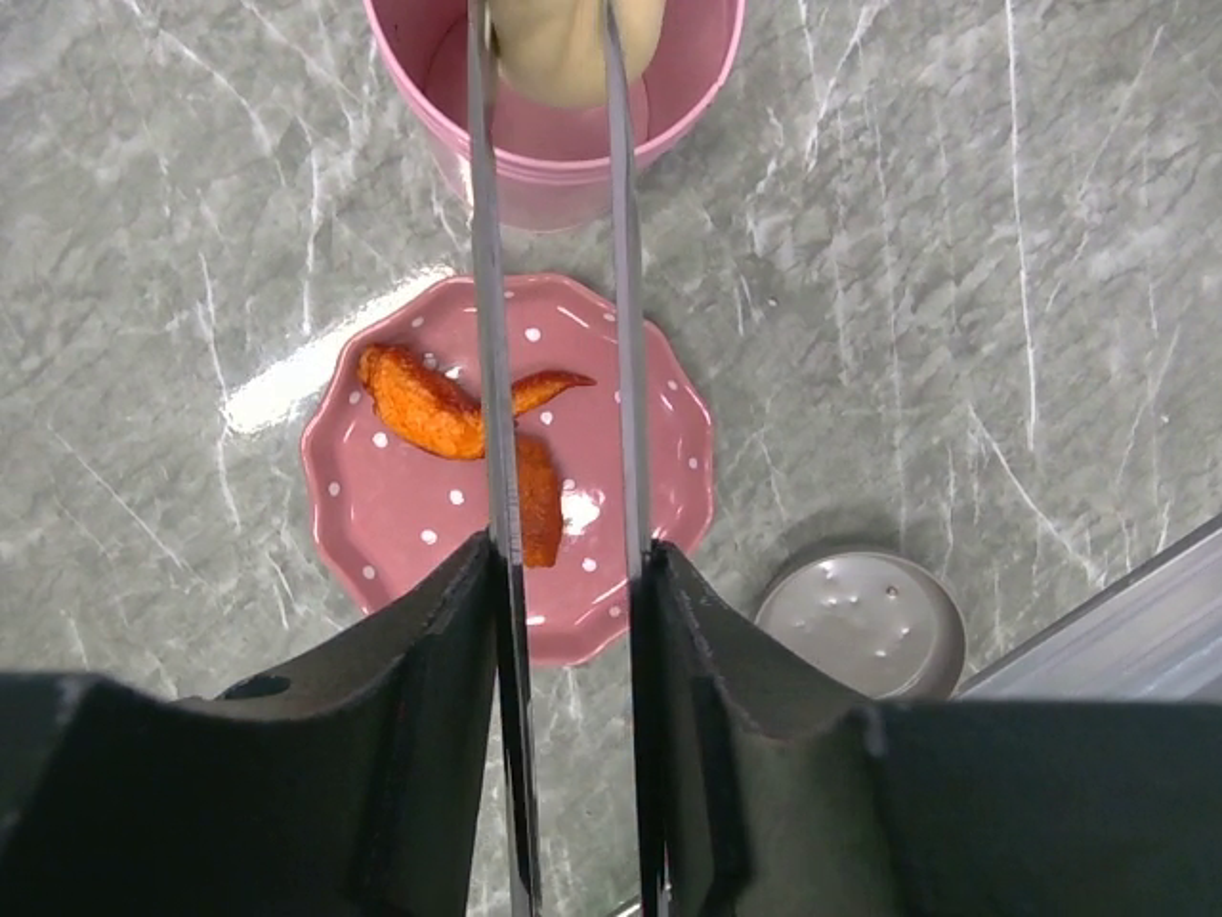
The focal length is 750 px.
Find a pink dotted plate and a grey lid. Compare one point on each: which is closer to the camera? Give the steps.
Pink dotted plate: pixel (396, 507), depth ≈ 36.7 cm
Grey lid: pixel (863, 616), depth ≈ 41.6 cm
Comparison: 36.7 < 41.6
Closer: pink dotted plate
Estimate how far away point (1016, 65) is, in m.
0.38
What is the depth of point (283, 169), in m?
0.34
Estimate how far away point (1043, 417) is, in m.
0.41
